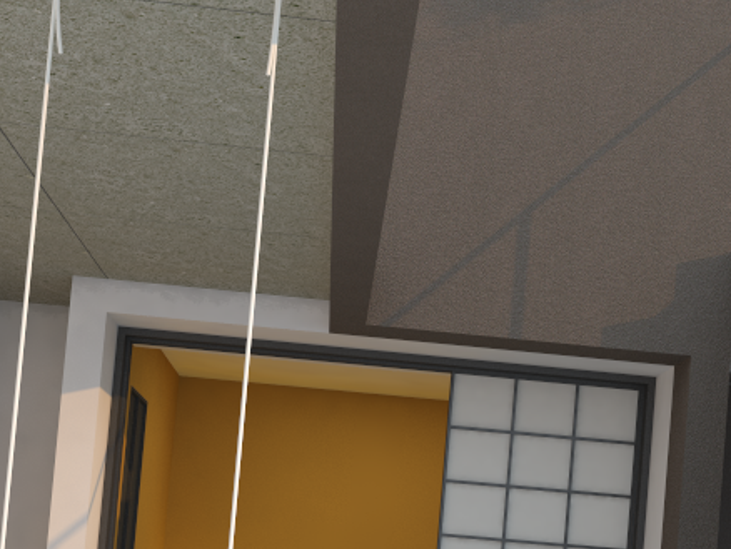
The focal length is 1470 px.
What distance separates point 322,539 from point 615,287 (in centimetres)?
383

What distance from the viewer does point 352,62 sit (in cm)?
325

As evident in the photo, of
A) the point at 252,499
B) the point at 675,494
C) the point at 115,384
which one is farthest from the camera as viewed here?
the point at 252,499

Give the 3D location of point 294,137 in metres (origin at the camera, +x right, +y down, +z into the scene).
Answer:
(-0.20, -0.38, 4.32)

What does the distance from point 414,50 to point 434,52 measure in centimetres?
9

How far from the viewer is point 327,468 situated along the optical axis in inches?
381

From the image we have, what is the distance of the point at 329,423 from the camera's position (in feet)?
31.9

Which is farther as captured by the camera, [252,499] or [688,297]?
[252,499]

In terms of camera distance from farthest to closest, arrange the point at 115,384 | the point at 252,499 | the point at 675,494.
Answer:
the point at 252,499, the point at 115,384, the point at 675,494

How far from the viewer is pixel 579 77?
260 inches

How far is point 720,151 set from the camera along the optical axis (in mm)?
6547

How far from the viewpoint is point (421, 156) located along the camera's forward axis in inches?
256

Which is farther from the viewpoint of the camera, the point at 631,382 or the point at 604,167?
the point at 631,382

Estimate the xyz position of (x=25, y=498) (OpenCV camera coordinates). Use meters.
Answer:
(-1.67, 1.10, 7.26)

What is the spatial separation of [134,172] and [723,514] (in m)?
3.29

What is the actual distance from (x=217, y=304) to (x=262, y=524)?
3.28 m

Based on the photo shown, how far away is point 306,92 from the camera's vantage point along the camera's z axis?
3932mm

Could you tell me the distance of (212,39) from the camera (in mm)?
3625

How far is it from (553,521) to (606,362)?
2.73 ft

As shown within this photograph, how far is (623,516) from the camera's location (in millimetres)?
6985

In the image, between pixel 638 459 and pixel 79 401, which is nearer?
pixel 79 401

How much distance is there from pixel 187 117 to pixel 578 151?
2691mm

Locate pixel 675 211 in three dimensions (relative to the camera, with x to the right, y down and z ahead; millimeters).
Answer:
(1349, -274, 6485)
